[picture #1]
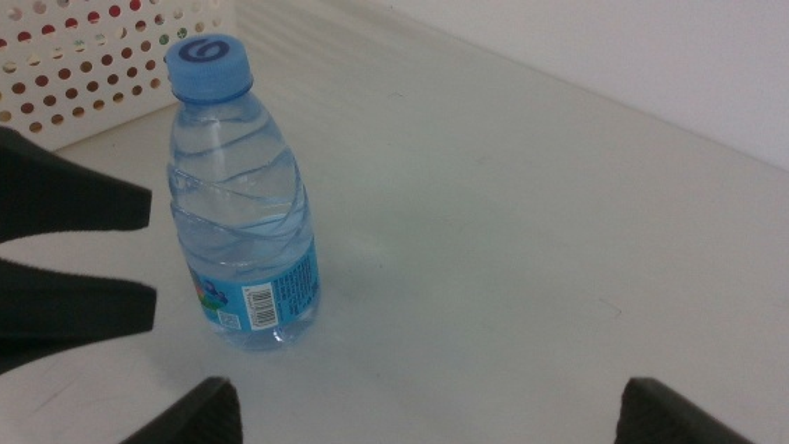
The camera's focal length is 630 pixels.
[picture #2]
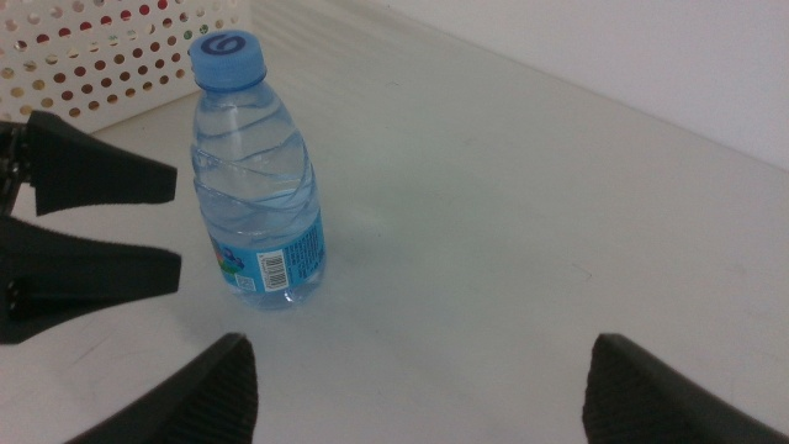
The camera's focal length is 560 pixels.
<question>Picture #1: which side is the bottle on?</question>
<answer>Left.</answer>
